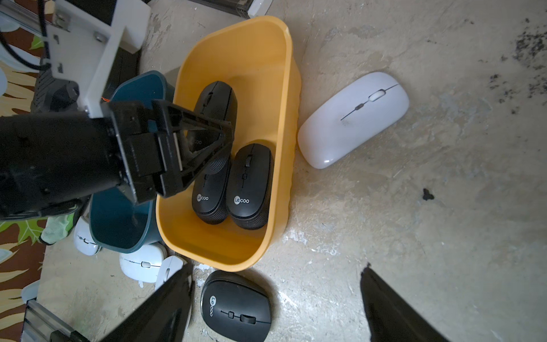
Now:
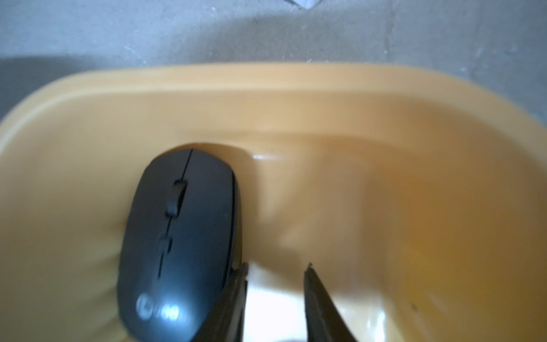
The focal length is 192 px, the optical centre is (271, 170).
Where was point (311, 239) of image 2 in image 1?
[257, 98]
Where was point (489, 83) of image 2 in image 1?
[318, 24]
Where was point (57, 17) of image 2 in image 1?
[184, 54]
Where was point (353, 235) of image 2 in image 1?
[271, 91]
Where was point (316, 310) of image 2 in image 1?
on the gripper
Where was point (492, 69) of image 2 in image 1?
[318, 19]
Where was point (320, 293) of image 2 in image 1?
on the gripper
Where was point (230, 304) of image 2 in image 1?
on the gripper
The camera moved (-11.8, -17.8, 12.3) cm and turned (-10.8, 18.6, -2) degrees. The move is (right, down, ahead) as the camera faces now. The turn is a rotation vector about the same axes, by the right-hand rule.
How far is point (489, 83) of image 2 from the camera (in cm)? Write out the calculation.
In image 1: (318, 24)
Lens distortion: small, but non-square pixels can throw off triangulation
Depth by eye ≈ 9.5 cm
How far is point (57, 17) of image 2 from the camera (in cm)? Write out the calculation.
In image 1: (184, 54)
Lens distortion: small, but non-square pixels can throw off triangulation
Depth by eye ≈ 12.9 cm
